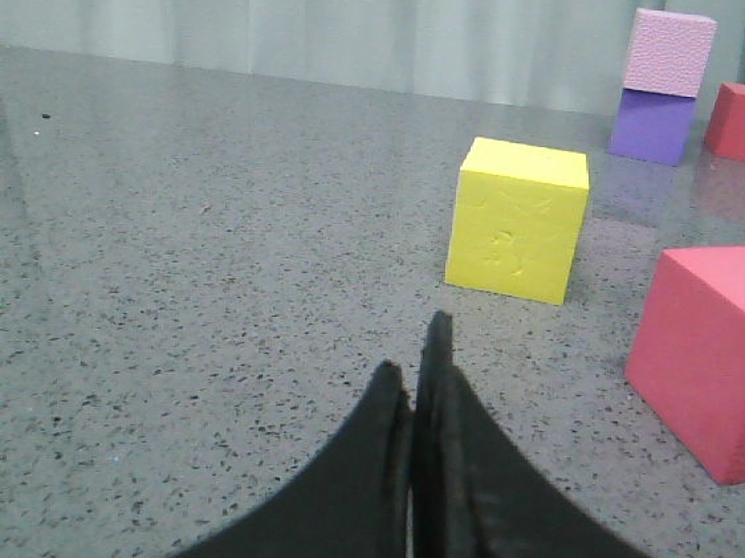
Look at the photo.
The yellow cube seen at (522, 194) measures 2 in across.
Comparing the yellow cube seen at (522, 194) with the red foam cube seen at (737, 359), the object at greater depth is the yellow cube.
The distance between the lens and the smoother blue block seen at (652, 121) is 22 in.
